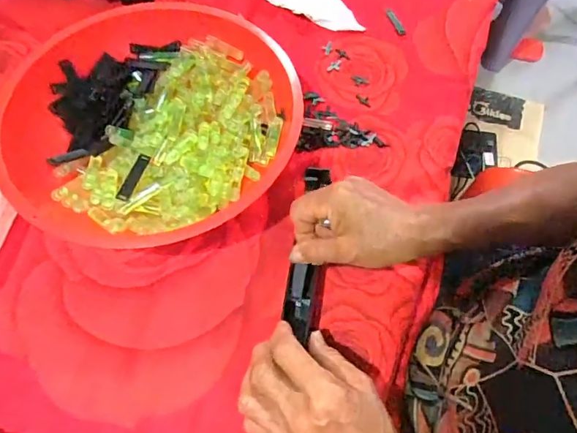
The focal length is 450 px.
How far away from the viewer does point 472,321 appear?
1.127 feet

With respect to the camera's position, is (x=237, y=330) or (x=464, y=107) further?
(x=464, y=107)

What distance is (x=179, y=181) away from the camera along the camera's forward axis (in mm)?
412

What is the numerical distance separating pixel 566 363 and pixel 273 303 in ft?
0.777

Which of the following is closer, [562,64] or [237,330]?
[237,330]

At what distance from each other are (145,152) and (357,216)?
0.215m

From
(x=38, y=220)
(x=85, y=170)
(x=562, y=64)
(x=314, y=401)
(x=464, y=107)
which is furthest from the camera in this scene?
(x=562, y=64)

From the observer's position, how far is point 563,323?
0.238m

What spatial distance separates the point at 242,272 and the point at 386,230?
14.2 cm

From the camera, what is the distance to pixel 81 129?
1.496 feet

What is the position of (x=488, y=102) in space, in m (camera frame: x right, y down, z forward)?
(0.400, -0.229, 0.840)

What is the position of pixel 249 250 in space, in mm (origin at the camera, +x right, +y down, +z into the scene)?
(-33, 29, 418)

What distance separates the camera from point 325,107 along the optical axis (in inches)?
18.96

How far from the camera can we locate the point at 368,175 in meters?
0.453

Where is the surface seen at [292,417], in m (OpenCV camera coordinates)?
(0.004, 0.128, 0.304)

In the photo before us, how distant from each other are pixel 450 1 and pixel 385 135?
249 mm

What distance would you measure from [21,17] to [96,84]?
197 millimetres

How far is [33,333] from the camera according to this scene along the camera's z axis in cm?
40.2

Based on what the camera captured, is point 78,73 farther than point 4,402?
Yes

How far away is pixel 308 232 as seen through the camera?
0.378m

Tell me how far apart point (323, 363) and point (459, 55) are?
396 mm

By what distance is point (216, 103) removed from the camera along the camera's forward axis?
0.452 m

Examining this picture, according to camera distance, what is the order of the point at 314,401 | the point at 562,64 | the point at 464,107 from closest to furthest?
the point at 314,401 < the point at 464,107 < the point at 562,64
